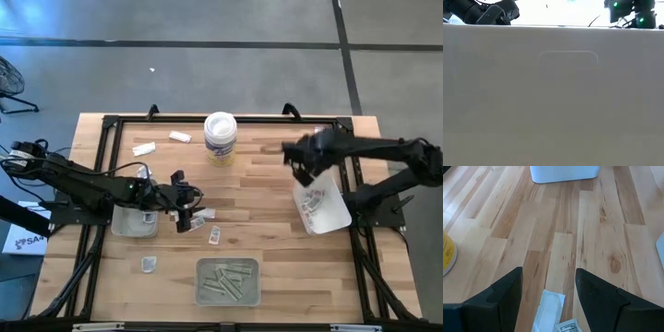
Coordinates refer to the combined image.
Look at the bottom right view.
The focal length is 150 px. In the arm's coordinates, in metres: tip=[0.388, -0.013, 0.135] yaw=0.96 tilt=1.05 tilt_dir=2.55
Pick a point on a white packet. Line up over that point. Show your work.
White packet: pixel (548, 307)
Going straight down, the gripper lands at: (549, 323)
Error right in the picture ≈ -0.001 m
Error up in the picture ≈ 0.021 m
Picture right, in the arm's axes = (cos(yaw), sin(yaw)) = (cos(0.96), sin(0.96)) = (0.574, 0.819)
Picture up, in the arm's axes = (-sin(yaw), cos(yaw)) = (-0.819, 0.574)
Move = error right · picture right + error up · picture up = -0.001 · (0.574, 0.819) + 0.021 · (-0.819, 0.574) = (-0.018, 0.011) m
Goal = tip + move = (0.388, -0.013) + (-0.018, 0.011) = (0.370, -0.002) m
Distance to move = √((-0.018)² + 0.011²) = 0.021 m
Lined up before moving (within 0.02 m)? 0.021 ≥ 0.02, so no
